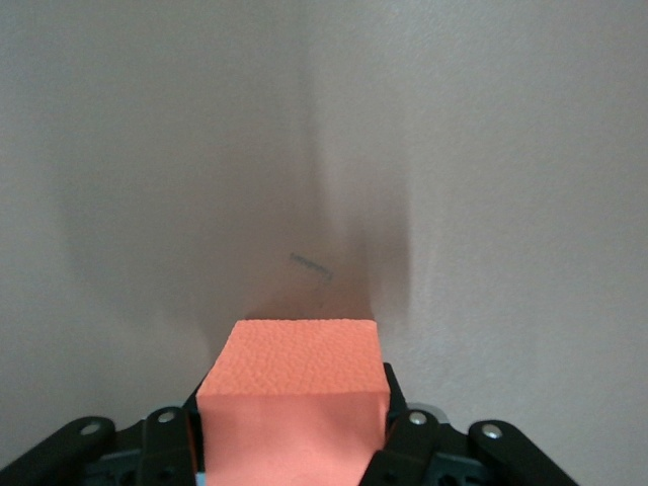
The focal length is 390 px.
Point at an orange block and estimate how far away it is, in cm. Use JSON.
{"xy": [294, 395], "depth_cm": 11.3}
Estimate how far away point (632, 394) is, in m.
0.171
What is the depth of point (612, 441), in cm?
17.5
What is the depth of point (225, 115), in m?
0.158
